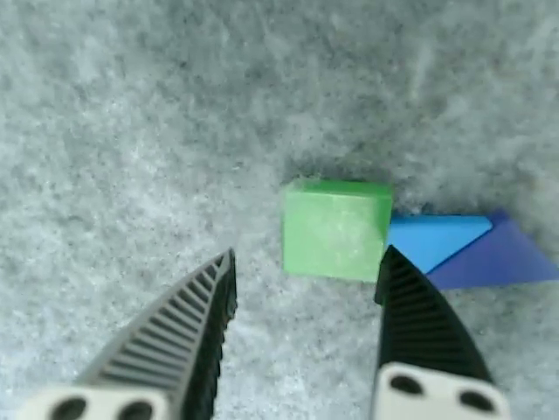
Considering only width, is the green square narrow enough to pass between fingers opened to 15 mm?
[A] No [B] Yes
[A] No
If the robot picked up the green square, which horizontal direction would it need to carry it to reach the blue triangle near <428, 240>?
[A] right [B] left
[A] right
Which side of the purple triangle near <503, 257> is the green square on in the image, left or right?
[A] right [B] left
[B] left
